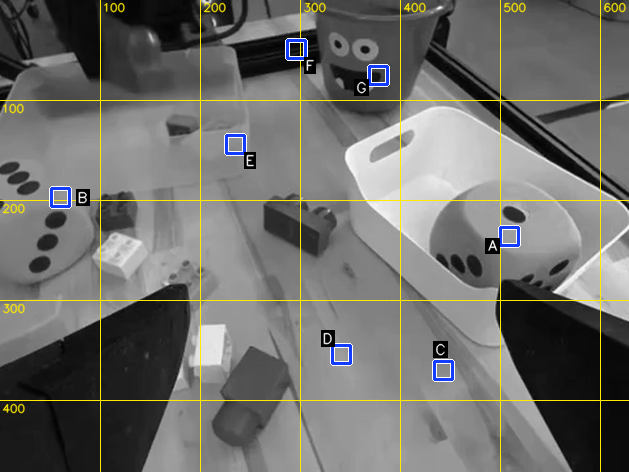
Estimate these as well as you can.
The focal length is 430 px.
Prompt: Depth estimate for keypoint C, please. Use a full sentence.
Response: The distance from the camera to keypoint C is 320 mm.

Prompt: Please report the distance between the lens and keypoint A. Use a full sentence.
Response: In camera coordinates, keypoint A has a depth of 293 mm.

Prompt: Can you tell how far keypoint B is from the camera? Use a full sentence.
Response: Measured from the camera, keypoint B is 348 mm away.

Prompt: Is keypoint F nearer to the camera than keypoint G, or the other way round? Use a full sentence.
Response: Between keypoint G and keypoint F, the lens is nearest to keypoint G.

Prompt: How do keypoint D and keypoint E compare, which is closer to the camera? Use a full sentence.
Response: Of keypoint D and keypoint E, the shallower in depth is keypoint D.

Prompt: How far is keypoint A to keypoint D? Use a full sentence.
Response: A straight line from keypoint A to keypoint D would be 150 mm long.

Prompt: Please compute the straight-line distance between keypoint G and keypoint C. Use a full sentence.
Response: As the crow flies, keypoint G to keypoint C is 331 mm.

